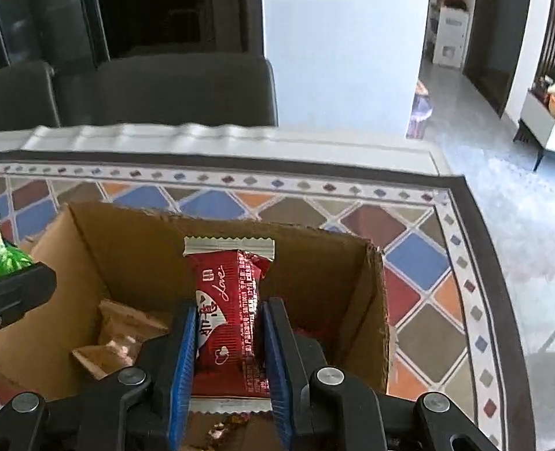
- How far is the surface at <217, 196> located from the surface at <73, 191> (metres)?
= 0.231
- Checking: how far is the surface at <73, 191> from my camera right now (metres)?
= 0.482
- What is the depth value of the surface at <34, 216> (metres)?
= 0.442
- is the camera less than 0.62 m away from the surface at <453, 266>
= Yes
